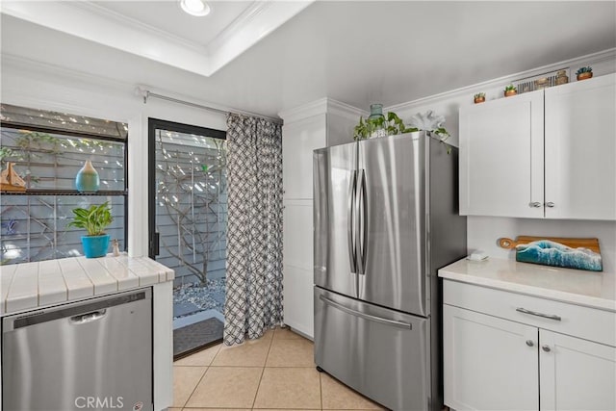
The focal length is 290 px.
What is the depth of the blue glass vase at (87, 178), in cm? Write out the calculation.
Edge pixels: (87, 159), (87, 192)
Physical size: about 25.3 cm
Apparent size = 192 - 159 = 33 px
Distance = focal length * physical size / apparent size = 290 * 25.3 / 33 = 222.3 cm
